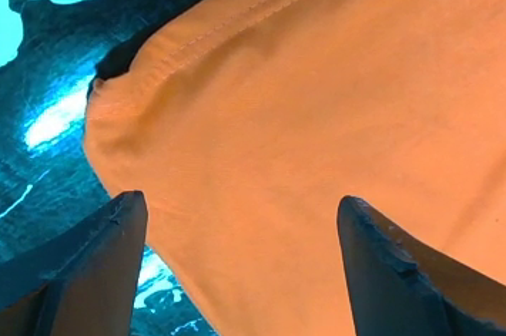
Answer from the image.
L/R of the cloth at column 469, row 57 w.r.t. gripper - right
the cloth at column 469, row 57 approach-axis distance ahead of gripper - 0.105 m
